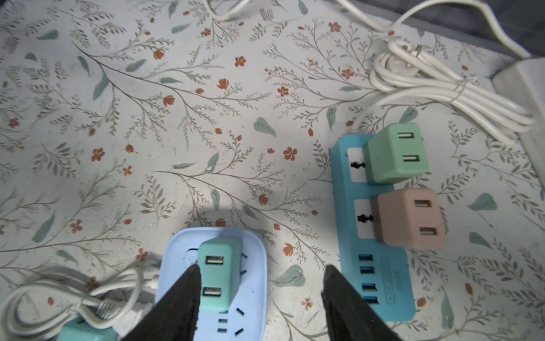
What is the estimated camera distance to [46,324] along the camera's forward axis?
189 millimetres

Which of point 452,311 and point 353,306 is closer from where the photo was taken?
point 353,306

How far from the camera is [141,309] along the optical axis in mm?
185

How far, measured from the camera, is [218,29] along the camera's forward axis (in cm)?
28.1

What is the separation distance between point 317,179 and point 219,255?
136 mm

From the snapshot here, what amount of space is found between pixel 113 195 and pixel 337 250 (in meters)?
0.26

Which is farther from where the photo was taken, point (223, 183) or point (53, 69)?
point (53, 69)

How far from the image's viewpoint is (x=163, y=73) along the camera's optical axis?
263 mm

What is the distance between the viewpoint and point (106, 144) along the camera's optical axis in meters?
0.24

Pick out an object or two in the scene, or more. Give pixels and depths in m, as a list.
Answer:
- brown adapter [409, 218]: 0.136 m
- green adapter [395, 153]: 0.148 m
- teal plug [216, 275]: 0.129 m
- pale blue square socket block [256, 265]: 0.172 m
- teal power strip [380, 265]: 0.169 m

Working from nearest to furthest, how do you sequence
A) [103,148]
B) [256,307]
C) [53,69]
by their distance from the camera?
[256,307], [103,148], [53,69]

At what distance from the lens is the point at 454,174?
219 millimetres

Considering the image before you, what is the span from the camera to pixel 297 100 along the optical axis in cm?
24.8

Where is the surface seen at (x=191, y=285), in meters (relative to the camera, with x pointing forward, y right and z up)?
(0.079, -0.029, -0.046)

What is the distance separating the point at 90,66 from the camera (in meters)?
0.27

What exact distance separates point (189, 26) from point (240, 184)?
0.24m

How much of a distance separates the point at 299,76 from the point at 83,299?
0.33 metres

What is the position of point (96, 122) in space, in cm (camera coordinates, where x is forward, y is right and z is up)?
(24.6, -21.3, 5.2)
